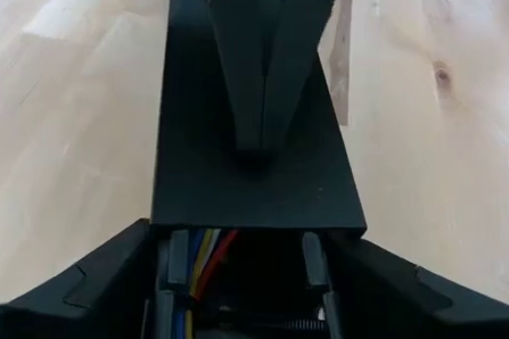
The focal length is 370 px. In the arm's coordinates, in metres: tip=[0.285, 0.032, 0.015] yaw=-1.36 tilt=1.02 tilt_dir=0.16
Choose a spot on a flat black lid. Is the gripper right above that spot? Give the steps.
Flat black lid: at (253, 183)
Spot straight below the gripper: (238, 239)
Error right in the picture ≈ 0.001 m
Error up in the picture ≈ 0.004 m
Picture right, in the arm's axes = (cos(yaw), sin(yaw)) = (cos(-1.36), sin(-1.36)) = (0.209, -0.978)
Picture up, in the arm's axes = (-sin(yaw), cos(yaw)) = (0.978, 0.209)
Move = error right × picture right + error up × picture up = 0.001 × (0.209, -0.978) + 0.004 × (0.978, 0.209) = (0.004, 0.000) m
Target = tip + move = (0.285, 0.032) + (0.004, 0.000) = (0.289, 0.032) m
Distance to move = √(0.004² + 0.000²) = 0.004 m
Lined up (within 0.02 m)? 0.004 < 0.02, so yes
